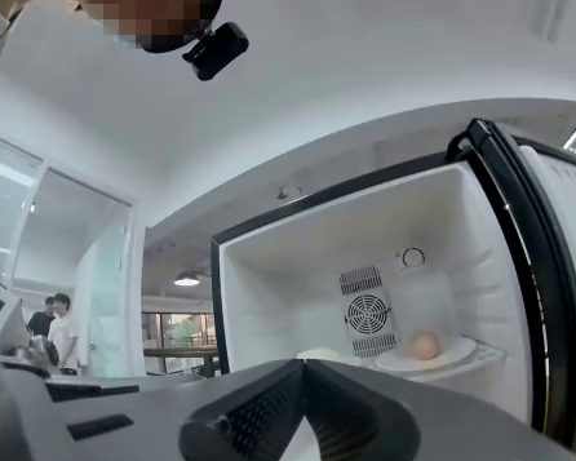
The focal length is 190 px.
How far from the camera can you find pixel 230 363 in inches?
9.34

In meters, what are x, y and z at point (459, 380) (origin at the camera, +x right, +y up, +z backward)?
(0.201, -0.167, -0.137)

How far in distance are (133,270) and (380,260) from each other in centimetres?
192.6

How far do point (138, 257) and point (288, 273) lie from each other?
5.841 ft

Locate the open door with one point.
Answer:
[557,311]

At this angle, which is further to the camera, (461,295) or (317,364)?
(461,295)

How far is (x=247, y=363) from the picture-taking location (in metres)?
0.26

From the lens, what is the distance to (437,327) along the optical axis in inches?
11.15

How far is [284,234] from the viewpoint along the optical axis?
292 mm

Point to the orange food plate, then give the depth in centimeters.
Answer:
[426, 351], 20.0 centimeters

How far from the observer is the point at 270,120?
1581mm

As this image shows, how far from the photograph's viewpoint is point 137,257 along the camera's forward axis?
1.56 meters

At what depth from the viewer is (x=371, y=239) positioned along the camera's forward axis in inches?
13.56

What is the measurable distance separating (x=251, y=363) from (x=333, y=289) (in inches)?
9.12

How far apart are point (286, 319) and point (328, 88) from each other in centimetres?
176.0

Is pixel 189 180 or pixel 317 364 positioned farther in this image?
pixel 189 180

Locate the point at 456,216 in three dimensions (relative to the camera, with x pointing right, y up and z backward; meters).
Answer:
(0.232, 0.029, -0.221)

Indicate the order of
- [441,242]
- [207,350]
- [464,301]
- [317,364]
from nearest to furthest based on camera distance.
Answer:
[317,364] → [464,301] → [441,242] → [207,350]

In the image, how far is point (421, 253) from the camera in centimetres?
34.5
